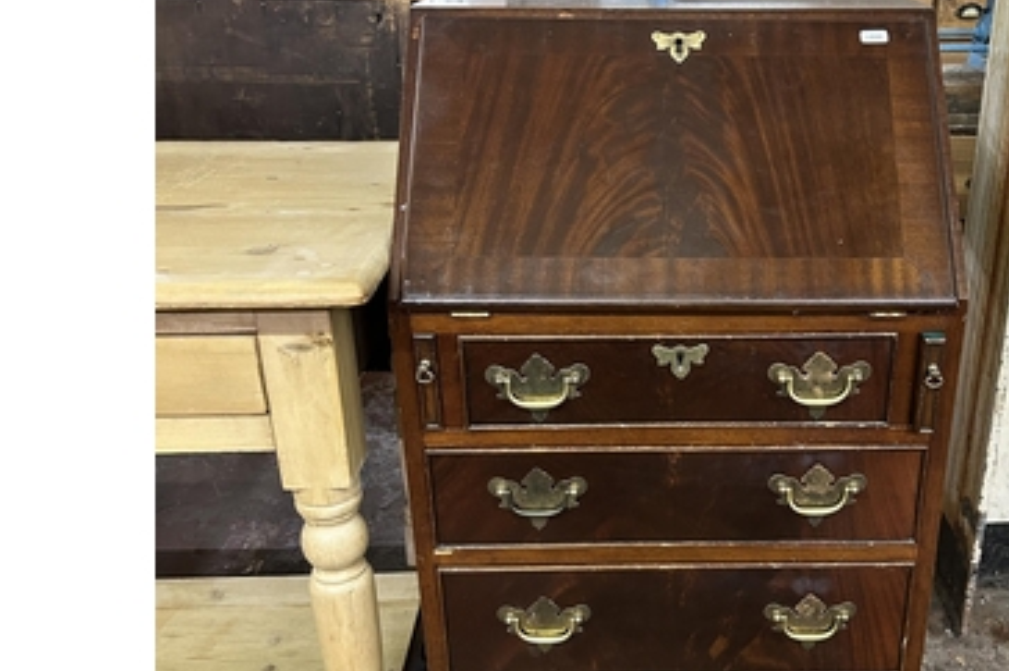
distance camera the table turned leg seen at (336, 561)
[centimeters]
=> Its depth is about 142.0 cm.
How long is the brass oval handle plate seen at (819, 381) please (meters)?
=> close to 0.096 m
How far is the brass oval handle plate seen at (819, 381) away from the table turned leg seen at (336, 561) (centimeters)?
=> ~52.5 cm
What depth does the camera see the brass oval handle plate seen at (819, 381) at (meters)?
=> That's 1.371 m.
